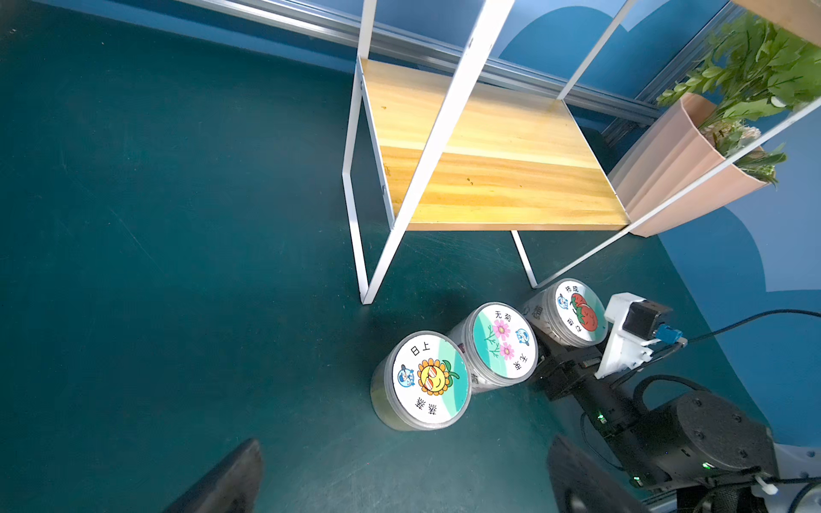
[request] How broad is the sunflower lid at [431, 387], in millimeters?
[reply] about 71 mm
